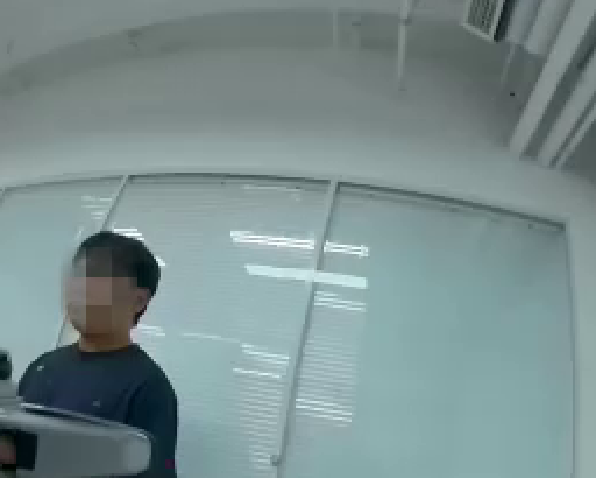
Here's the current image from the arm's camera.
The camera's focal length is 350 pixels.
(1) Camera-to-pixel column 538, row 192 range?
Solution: 152.3 centimetres
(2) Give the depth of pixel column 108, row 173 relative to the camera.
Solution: 196.8 centimetres
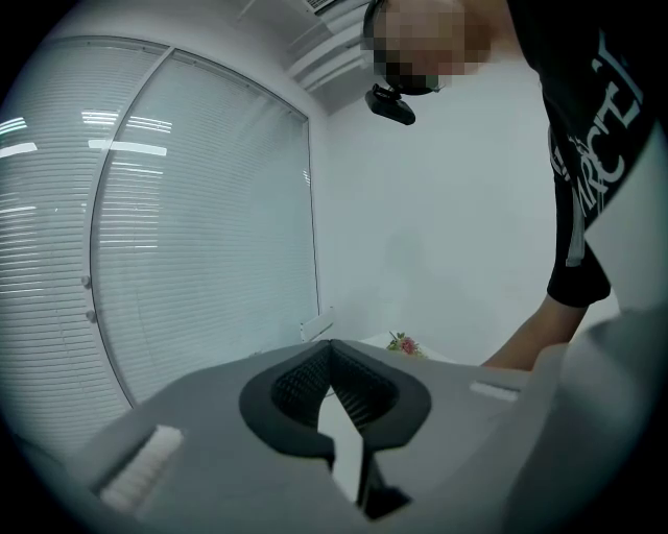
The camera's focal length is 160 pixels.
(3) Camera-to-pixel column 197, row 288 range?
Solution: 47.8 centimetres
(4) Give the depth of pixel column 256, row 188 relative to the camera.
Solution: 70.3 centimetres
